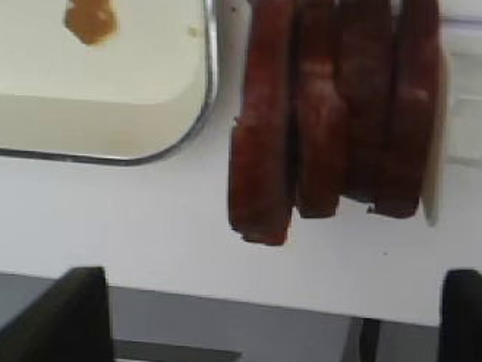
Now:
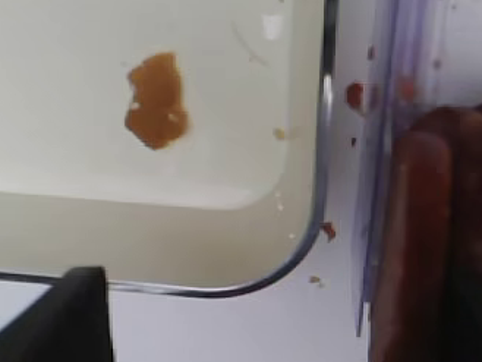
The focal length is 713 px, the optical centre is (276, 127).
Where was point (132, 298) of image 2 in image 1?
[79, 192]
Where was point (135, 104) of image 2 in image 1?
[71, 4]
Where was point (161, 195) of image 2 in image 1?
[97, 90]
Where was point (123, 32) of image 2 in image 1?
out of view
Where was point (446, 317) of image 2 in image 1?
on the gripper
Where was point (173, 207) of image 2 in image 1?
[107, 100]
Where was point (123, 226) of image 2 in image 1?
[63, 114]
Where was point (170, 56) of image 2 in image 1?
out of view
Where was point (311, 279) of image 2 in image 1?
hidden
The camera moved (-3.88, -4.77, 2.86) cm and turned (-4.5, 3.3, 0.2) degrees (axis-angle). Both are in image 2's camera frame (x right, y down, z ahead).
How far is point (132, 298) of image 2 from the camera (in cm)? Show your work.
Same point in image 1: (79, 192)
Lens distortion: small
Without the rotation = (79, 192) rotated by (4.5, -3.3, -0.2) degrees = (35, 137)
Parallax in y = 137 - 298 = -161 px
Pixels from centre = 137 - 127 = 10 px
Depth = (focal length * move down - pixels from centre * move ahead) / parallax = (713 * (-4.77) - 10 * 2.86) / (-161) = (-3401.01 - 28.6) / (-161) = -3429.61 / (-161) = 21.3 cm
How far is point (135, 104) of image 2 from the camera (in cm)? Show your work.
Same point in image 1: (71, 4)
Lens distortion: small
Without the rotation = (71, 4) rotated by (4.5, -3.3, -0.2) degrees = (21, -57)
Parallax in y = -57 - 104 = -161 px
Pixels from centre = -57 - 127 = -184 px
Depth = (focal length * move down - pixels from centre * move ahead) / parallax = (713 * (-4.77) - (-184) * 2.86) / (-161) = (-3401.01 - (-526.24)) / (-161) = -2874.77 / (-161) = 17.9 cm
